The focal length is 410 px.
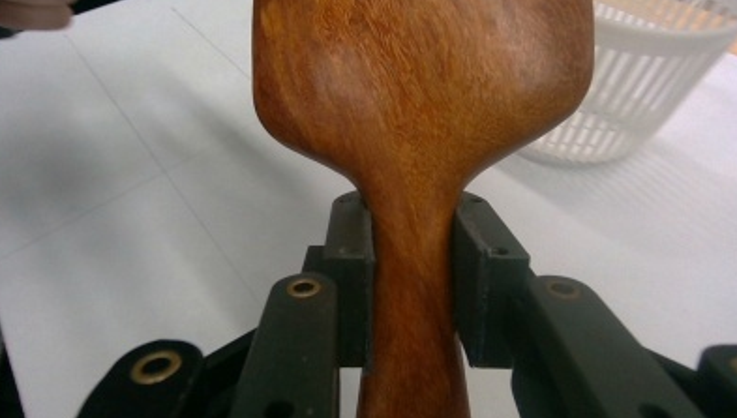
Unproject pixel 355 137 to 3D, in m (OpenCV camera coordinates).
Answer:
(-0.003, -0.014, 0.080)

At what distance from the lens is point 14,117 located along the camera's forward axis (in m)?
0.30

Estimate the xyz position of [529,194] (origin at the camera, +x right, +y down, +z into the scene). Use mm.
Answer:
(98, -9, 247)

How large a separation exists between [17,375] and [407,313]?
0.21 metres

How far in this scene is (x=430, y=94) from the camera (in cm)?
7.9

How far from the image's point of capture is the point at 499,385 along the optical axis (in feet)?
0.60

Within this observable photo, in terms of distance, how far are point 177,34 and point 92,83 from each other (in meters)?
0.09

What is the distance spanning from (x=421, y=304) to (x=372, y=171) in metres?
0.03

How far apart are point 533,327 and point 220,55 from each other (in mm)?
353

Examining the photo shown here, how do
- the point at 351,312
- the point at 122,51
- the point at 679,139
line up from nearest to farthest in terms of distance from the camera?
the point at 351,312, the point at 679,139, the point at 122,51

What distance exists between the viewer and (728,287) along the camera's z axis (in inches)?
8.12

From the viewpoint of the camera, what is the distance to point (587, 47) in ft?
0.27

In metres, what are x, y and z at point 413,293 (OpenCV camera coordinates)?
(0.009, 0.017, 0.083)

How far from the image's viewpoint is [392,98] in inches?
3.13

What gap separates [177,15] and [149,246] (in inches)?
10.32

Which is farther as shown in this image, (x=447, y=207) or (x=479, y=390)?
(x=479, y=390)

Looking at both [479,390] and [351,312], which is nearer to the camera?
[351,312]

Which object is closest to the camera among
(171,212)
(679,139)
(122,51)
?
(171,212)

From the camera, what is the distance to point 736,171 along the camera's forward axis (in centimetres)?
25.0

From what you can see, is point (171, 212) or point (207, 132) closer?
point (171, 212)

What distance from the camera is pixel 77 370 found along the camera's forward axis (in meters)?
0.19

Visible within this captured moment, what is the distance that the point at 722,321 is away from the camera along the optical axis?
0.20 meters

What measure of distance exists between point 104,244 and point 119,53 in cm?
20.4
